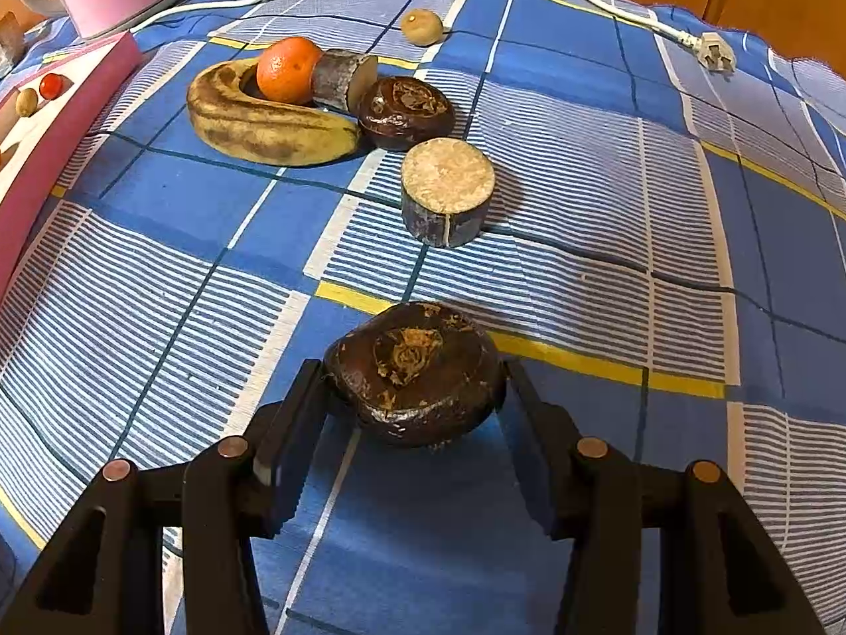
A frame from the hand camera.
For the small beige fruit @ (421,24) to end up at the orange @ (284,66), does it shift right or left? left
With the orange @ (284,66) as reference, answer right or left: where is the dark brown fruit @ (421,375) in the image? right
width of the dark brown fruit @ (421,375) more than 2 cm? yes
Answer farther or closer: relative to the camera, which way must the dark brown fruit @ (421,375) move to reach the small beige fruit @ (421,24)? farther
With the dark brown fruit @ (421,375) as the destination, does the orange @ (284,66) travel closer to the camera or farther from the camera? closer
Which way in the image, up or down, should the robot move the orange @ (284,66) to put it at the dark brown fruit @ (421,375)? down
